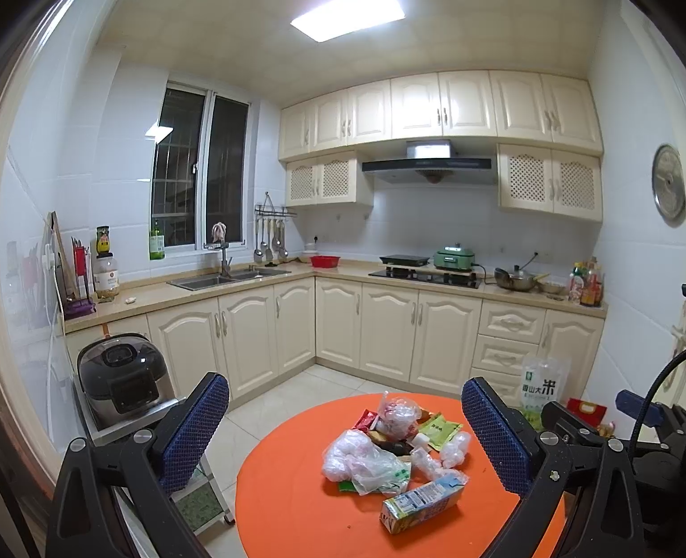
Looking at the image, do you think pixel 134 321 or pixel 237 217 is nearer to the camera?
pixel 134 321

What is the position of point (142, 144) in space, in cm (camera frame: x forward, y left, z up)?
(144.2, 137.4, 95.6)

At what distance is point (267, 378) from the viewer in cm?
182.5

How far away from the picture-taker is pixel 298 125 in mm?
2463

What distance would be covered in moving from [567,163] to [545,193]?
295 mm

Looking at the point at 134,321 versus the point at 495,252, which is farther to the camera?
the point at 495,252

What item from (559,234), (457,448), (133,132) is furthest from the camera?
(559,234)

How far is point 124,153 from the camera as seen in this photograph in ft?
4.370

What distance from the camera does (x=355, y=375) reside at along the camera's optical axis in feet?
7.338

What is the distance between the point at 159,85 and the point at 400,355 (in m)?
2.780

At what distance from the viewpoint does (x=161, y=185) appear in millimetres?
1693

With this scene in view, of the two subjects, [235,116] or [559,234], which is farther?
[235,116]

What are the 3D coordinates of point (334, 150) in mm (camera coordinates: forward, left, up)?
(2327, 75, 1134)

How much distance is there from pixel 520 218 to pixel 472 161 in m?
0.649

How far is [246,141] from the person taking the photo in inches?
89.54

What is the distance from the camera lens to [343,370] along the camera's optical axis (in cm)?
233.1

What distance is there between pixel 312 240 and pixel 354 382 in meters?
1.566

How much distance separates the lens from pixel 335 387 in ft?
6.594

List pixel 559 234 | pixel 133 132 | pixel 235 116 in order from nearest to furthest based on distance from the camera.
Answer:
pixel 133 132 → pixel 559 234 → pixel 235 116

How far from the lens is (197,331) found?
4.456ft

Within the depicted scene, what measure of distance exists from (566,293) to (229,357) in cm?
227.2

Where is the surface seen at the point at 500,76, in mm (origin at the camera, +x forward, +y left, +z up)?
(1421, -1117, 1483)

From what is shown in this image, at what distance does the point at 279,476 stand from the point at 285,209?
7.977ft
